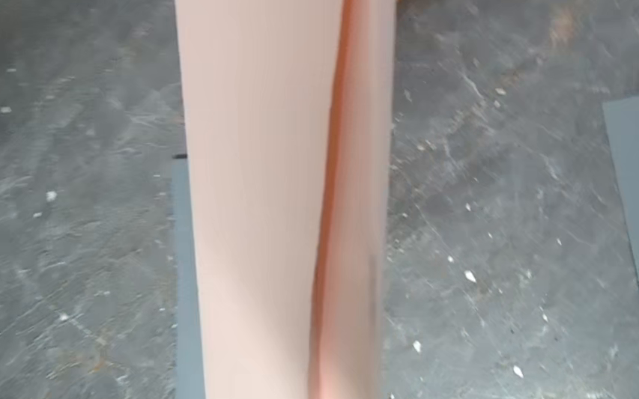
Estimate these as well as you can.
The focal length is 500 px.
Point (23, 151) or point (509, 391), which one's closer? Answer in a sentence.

Point (509, 391) is the nearer one.

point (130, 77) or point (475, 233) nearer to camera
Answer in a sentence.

Point (475, 233) is closest.

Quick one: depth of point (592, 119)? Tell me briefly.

Maybe 27.3 cm.

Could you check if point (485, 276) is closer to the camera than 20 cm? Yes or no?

No

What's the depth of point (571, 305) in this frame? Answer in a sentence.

It's about 28.0 cm away.

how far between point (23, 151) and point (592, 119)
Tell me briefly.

~38.1 cm

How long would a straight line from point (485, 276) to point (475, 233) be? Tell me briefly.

Somewhere around 2.4 cm.

